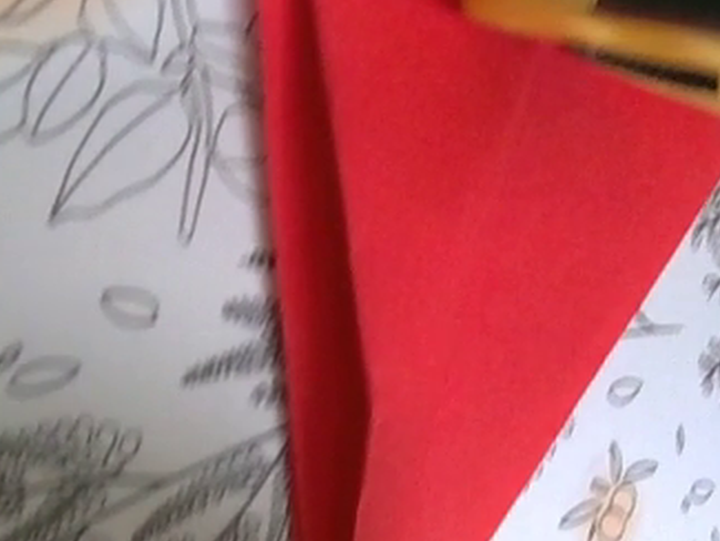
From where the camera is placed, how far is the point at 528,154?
0.11 m

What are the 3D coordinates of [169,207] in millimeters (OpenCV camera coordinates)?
(-19, -6, 86)

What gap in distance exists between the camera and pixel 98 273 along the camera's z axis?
8.1 centimetres

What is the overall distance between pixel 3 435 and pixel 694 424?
9.8cm

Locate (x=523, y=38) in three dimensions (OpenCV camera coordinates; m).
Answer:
(0.020, -0.028, 0.109)

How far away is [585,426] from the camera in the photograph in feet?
0.38

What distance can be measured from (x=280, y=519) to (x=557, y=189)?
0.182 ft

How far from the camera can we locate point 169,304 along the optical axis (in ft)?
0.28

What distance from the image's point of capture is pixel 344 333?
0.311ft

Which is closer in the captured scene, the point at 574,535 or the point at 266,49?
the point at 266,49

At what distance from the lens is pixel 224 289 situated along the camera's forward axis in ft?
0.29

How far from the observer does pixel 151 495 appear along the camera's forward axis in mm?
82

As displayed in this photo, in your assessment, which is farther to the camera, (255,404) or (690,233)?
(690,233)

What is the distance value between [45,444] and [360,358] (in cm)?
3.5

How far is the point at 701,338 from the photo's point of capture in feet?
0.42

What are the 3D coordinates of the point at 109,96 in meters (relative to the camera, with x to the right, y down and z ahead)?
(-0.024, -0.016, 0.083)

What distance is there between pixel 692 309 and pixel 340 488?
0.07m

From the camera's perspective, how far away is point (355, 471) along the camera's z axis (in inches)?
3.70

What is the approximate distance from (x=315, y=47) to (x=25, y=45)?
30 millimetres

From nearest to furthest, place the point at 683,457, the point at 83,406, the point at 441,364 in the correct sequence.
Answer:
the point at 83,406 < the point at 441,364 < the point at 683,457

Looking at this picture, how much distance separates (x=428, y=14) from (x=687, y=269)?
5.7 cm

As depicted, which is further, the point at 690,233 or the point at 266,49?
the point at 690,233

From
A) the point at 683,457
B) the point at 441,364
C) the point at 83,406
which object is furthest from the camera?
the point at 683,457
